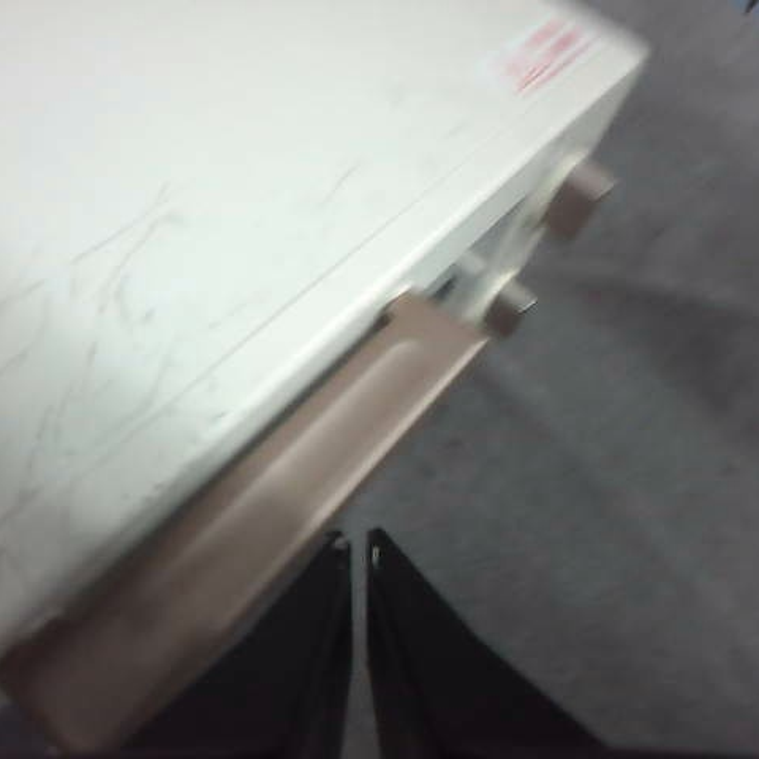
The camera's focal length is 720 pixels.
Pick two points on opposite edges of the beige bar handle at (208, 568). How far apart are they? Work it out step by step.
Real size ~ 13.2 cm
Edges: (38, 723), (473, 328)
Size in the image = sqrt((473 - 38)**2 + (723 - 328)**2) = 588 px
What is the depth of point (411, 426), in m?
0.175
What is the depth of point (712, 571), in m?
0.385
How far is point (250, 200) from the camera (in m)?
0.185
